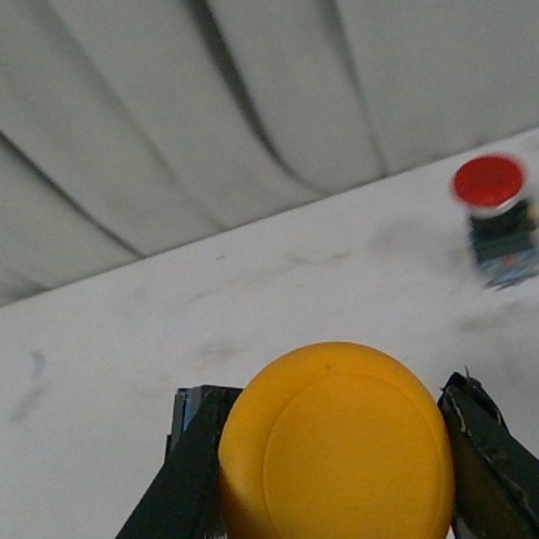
[request] Using the usual image convention with the origin at the top-left corner, which has a smaller row index: the red-capped button at x=487, y=182 or the yellow button at x=338, y=491?
[reply] The red-capped button.
[request] If I tell a helper to swap the red-capped button at x=487, y=182 with the yellow button at x=338, y=491, in which direction would they carry the yellow button at x=338, y=491 across the image, right or left?
[reply] Right.
[request] If the image were flipped only top to bottom, which side of the red-capped button at x=487, y=182 would the yellow button at x=338, y=491 be on, right or left?
[reply] Left.
[request] A robot must accept the correct claim about distance to the camera. Which does it accept: the yellow button at x=338, y=491 is nearer or the red-capped button at x=487, y=182 is nearer?
[reply] The yellow button is nearer.
